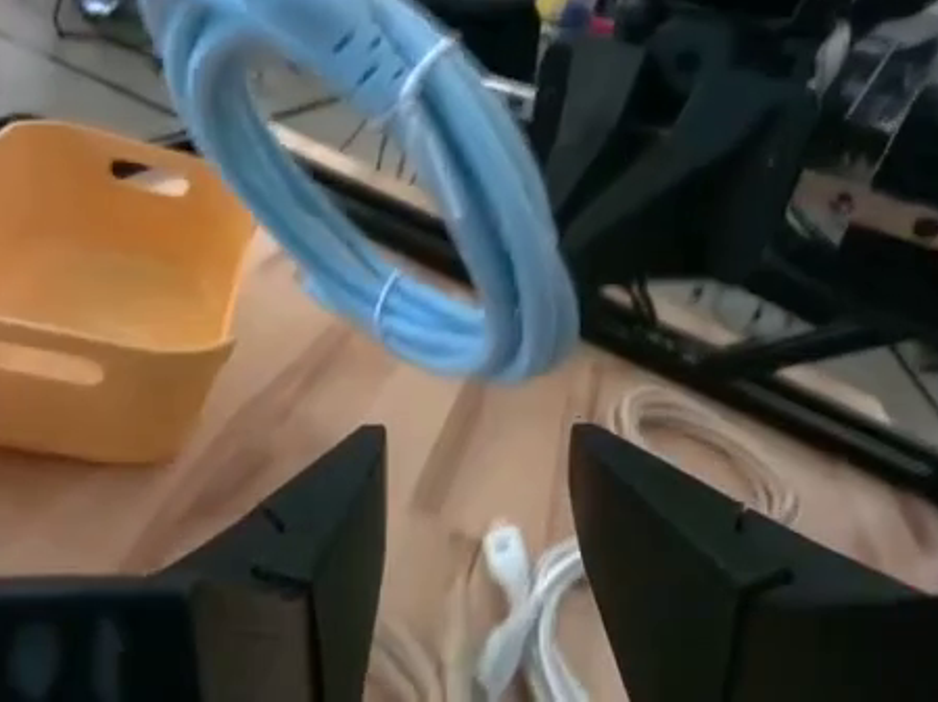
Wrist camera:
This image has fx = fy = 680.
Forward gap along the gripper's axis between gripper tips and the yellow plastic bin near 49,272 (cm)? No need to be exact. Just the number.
29

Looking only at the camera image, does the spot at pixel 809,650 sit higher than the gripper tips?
no

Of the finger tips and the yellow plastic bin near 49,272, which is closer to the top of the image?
the yellow plastic bin near 49,272

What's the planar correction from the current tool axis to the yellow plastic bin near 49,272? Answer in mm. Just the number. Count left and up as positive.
[+231, -47]

